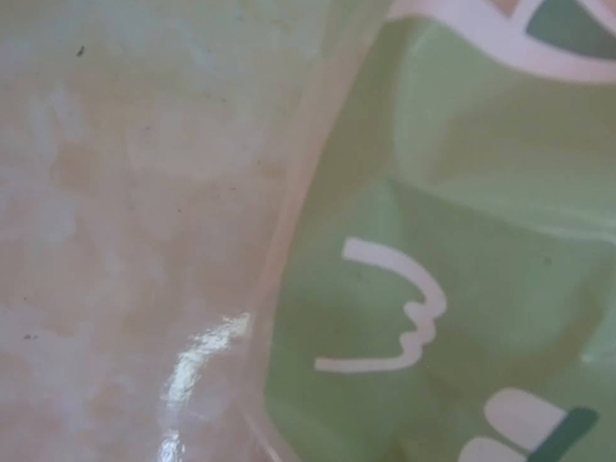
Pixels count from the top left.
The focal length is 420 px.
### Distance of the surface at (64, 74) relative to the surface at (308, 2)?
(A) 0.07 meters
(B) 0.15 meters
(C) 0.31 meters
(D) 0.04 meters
A

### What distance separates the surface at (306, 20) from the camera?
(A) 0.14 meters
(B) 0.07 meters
A

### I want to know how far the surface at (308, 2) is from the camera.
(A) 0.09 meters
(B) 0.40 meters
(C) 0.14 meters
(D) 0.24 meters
C

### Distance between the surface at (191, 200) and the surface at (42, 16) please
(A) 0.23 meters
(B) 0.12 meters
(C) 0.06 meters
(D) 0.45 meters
C

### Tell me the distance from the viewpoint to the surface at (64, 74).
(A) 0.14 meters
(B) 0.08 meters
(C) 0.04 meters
A

